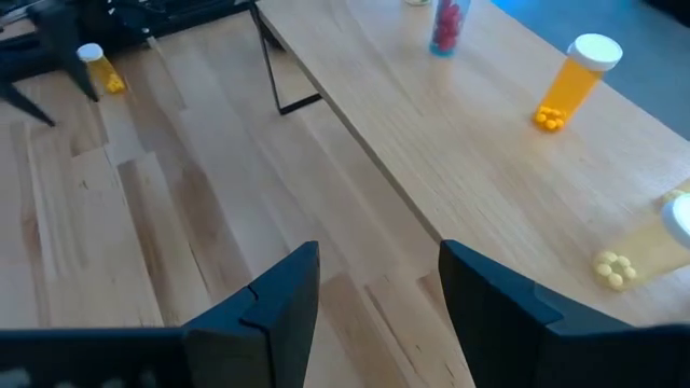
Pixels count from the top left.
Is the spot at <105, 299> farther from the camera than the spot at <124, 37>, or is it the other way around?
The spot at <124, 37>.
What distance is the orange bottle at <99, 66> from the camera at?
44.0 centimeters.
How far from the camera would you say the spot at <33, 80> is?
48.5 centimeters.
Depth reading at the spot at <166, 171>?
40.7 centimeters.
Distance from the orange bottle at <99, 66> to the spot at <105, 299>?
29.8 centimeters.
